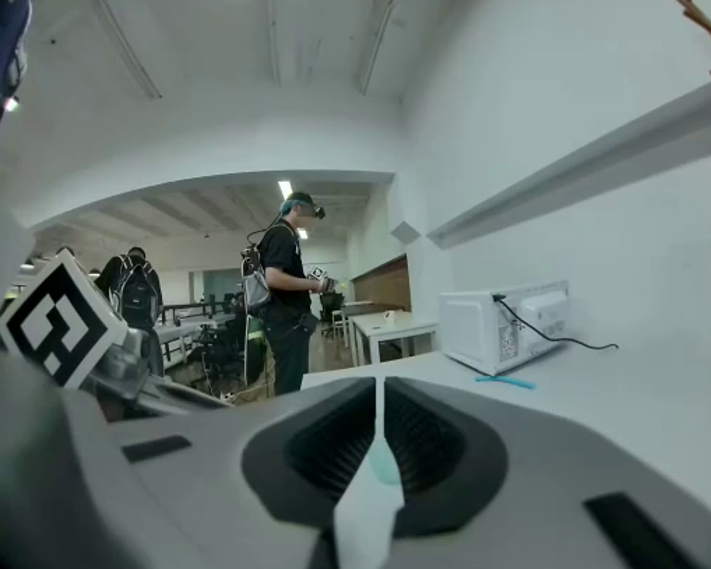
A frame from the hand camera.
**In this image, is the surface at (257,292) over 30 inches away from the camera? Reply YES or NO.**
YES

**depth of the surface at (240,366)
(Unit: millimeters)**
about 2623 millimeters

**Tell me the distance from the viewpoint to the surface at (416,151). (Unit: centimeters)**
about 169 centimeters

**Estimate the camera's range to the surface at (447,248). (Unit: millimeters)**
about 1648 millimeters

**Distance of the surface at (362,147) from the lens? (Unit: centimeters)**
about 178 centimeters

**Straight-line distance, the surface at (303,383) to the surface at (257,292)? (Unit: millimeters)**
about 756 millimeters

